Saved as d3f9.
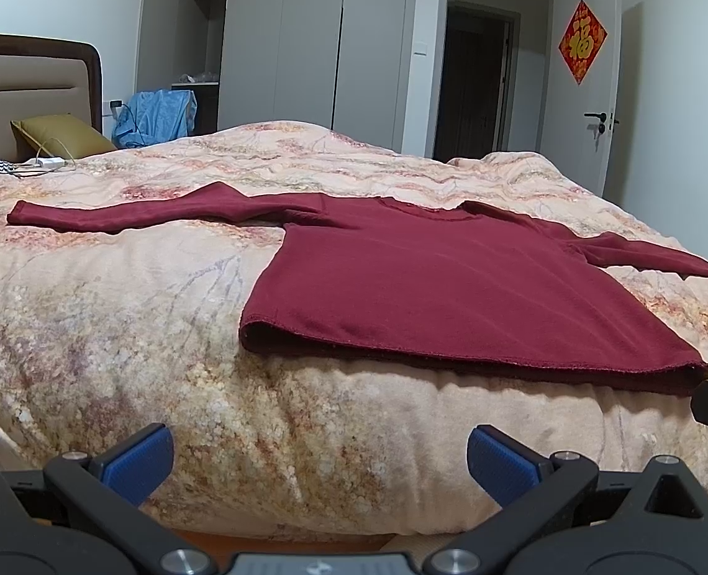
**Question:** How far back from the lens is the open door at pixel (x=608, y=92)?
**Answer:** Roughly 209.1 cm.

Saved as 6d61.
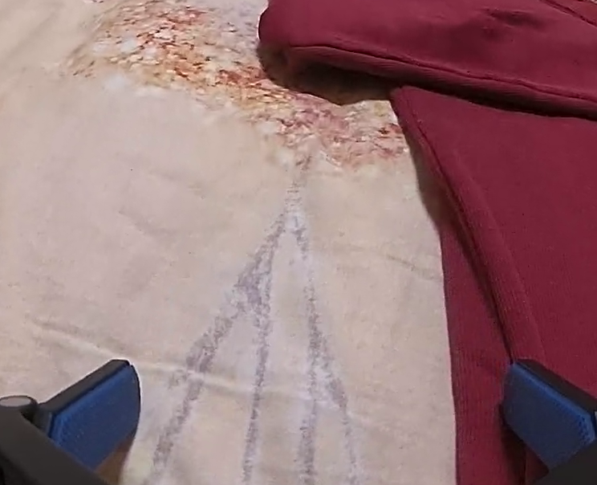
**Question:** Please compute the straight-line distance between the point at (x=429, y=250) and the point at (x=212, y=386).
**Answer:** Close to 8.8 cm.

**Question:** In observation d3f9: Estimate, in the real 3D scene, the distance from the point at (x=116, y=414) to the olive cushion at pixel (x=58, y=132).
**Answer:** It's about 170.1 cm.

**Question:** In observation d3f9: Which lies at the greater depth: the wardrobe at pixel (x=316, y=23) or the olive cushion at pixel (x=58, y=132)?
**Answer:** Looks like the wardrobe.

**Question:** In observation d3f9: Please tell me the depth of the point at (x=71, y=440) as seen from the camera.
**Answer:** Close to 27.8 cm.

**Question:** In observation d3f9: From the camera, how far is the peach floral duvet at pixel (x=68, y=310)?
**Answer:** That's 33.4 cm.

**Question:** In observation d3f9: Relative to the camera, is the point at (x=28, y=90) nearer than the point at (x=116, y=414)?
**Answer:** no

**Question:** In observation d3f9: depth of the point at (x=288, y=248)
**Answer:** Depth: 45.3 cm.

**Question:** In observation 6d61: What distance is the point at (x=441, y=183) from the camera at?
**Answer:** The camera is 21.9 cm from the point at (x=441, y=183).

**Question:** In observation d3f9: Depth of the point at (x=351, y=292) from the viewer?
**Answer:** I'd estimate 37.5 cm.

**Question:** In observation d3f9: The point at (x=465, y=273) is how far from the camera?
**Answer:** Maybe 44.0 cm.

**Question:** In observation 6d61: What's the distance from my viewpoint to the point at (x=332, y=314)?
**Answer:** It's roughly 17.8 cm from the lens.

